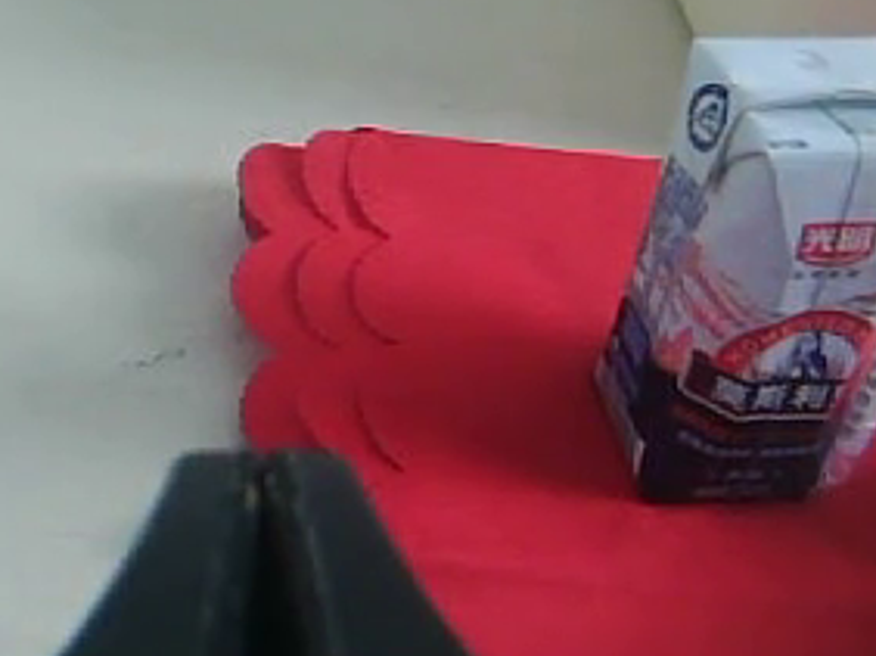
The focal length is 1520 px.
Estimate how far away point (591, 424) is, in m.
0.366
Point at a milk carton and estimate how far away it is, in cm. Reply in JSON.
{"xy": [818, 184], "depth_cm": 29.3}
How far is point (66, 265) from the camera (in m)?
0.414
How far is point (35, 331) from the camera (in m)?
0.393
